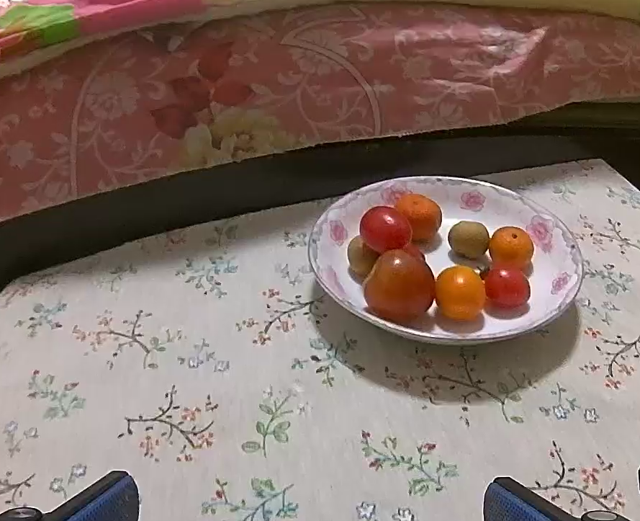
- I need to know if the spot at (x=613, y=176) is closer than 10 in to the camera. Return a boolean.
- False
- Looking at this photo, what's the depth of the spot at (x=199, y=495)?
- ~9.7 in.
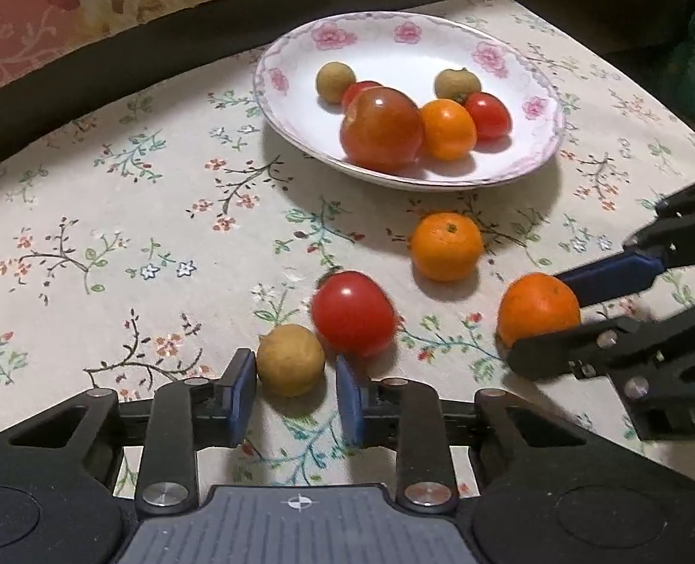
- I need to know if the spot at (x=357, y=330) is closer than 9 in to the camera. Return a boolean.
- True
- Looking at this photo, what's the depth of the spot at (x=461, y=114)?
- ~8.6 in.
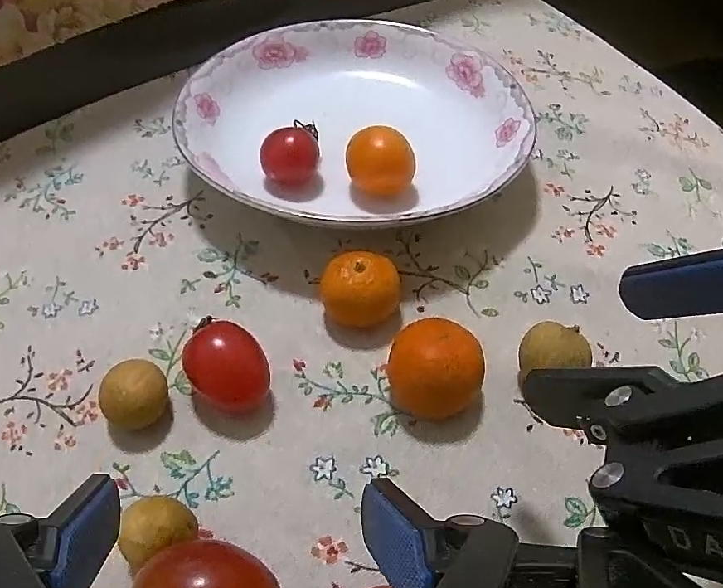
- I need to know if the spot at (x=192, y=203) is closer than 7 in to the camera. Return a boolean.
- False
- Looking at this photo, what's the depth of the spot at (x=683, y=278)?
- ~6.6 in.
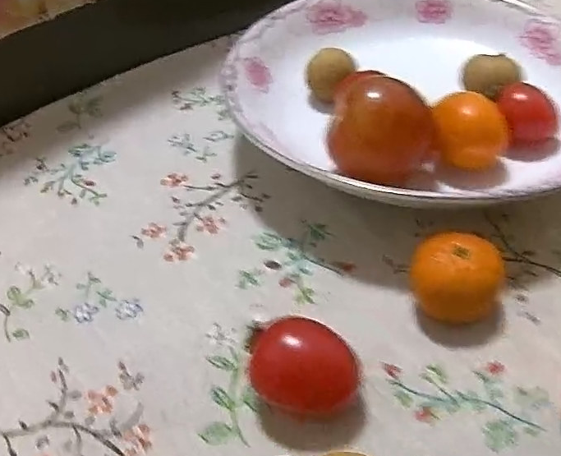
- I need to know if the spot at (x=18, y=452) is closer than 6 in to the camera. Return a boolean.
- False
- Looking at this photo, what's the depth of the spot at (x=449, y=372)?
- ~7.6 in.
